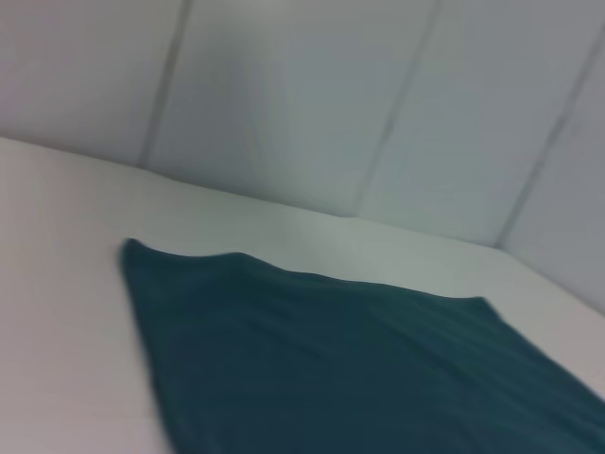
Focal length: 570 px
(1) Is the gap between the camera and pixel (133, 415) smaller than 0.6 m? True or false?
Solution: True.
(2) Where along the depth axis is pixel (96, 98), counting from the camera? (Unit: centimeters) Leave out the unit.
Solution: 84.6
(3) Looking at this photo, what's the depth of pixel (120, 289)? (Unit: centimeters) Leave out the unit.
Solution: 53.0
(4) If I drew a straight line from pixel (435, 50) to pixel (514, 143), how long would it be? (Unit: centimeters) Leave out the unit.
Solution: 28.5
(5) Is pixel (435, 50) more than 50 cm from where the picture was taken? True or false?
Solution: True.
